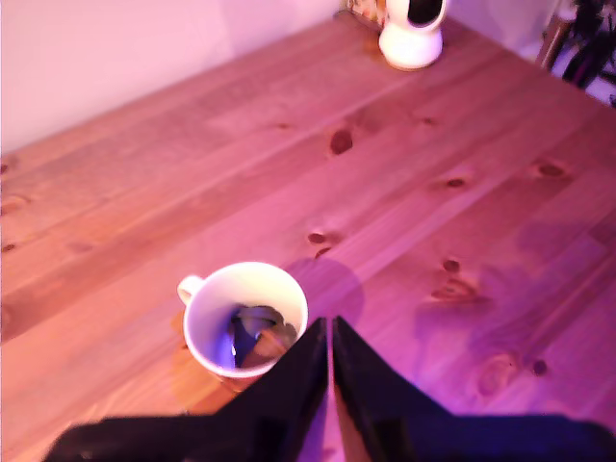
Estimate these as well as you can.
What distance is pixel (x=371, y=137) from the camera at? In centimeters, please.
Maybe 51.0 cm.
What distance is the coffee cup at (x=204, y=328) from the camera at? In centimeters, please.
Maybe 31.3 cm.
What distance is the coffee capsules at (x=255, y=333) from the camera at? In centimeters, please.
Maybe 32.9 cm.
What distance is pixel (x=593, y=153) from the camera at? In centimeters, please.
Maybe 49.3 cm.
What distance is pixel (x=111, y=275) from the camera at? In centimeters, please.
Maybe 40.0 cm.
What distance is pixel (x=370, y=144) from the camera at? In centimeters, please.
Maybe 50.2 cm.
